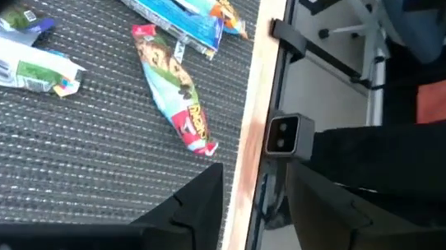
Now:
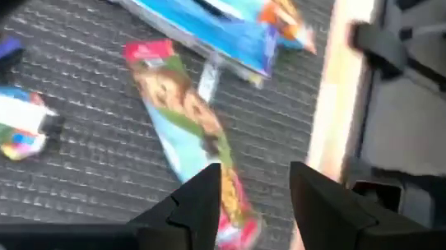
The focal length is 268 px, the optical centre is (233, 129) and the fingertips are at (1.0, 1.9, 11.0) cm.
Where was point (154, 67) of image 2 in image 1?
[149, 40]
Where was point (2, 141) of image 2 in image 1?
[57, 83]
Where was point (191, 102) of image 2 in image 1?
[173, 63]
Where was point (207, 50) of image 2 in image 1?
[178, 32]
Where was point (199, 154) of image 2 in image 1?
[178, 97]
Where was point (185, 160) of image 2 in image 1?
[168, 101]
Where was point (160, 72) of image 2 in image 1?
[153, 44]
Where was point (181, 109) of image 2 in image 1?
[167, 68]
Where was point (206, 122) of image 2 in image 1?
[182, 77]
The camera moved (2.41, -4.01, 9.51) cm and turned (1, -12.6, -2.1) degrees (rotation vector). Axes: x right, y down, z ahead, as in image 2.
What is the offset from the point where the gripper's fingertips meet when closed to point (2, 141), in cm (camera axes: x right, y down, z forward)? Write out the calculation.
Same point in image 1: (57, 83)
Lens distortion: small
Corrected for the turn = (57, 83) rotated by (-1, 12.6, 2.1) degrees = (134, 88)
Disparity in x = 134 - 2 = 132 px
Pixels from centre = 134 - 233 = -99 px
Depth = (focal length * move right - pixels from centre * move ahead) / disparity = (268 * 2.41 - (-99) * 9.51) / 132 = (645.88 - (-941.49)) / 132 = 1587.37 / 132 = 12.0 cm
Right of the camera ≈ -10.5 cm
Down from the camera ≈ 0.6 cm
Offset = (right, down, depth) - fingertips = (-10.5, 0.6, 12.0) - (1.0, 1.9, 11.0) = (-11.5, -1.3, 1.0) cm
Between the fingers? no
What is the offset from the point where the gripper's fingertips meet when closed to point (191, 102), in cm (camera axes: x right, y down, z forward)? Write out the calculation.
Same point in image 1: (173, 63)
Lens distortion: small
Corrected for the turn = (173, 63) rotated by (-1, 12.6, 2.1) degrees = (235, 68)
Disparity in x = 235 - 191 = 44 px
Pixels from centre = 235 - 233 = 2 px
Depth = (focal length * move right - pixels from centre * move ahead) / disparity = (268 * 2.41 - 2 * 9.51) / 44 = (645.88 - 19.02) / 44 = 626.86 / 44 = 14.2 cm
Right of the camera = (x - centre x) * depth / focal length = (191 - 233) * 14.2 / 268 = -2.2 cm
Down from the camera = (y - centre y) * depth / focal length = (102 - 129) * 14.2 / 268 = -1.4 cm
Offset = (right, down, depth) - fingertips = (-2.2, -1.4, 14.2) - (1.0, 1.9, 11.0) = (-3.2, -3.3, 3.2) cm
Between the fingers? no
